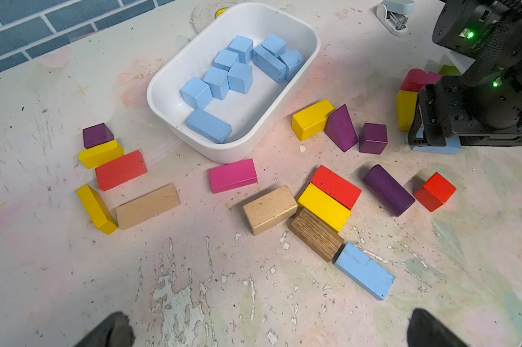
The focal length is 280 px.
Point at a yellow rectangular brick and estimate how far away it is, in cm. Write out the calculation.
Position in the image: (314, 199)
Edges: (303, 192), (345, 222)
Size in pixels = √((345 - 303)² + (222 - 192)²) = 52 px
Physical size ≈ 5.9 cm
Distance = focal length × physical size / size in pixels = 280 × 5.9 / 52 = 31.8 cm
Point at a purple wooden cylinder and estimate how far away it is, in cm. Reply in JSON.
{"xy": [393, 195], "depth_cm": 33.8}
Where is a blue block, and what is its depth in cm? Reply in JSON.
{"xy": [373, 278], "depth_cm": 30.8}
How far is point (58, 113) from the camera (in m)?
0.435
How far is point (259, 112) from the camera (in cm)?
42.5
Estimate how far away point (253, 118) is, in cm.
42.0
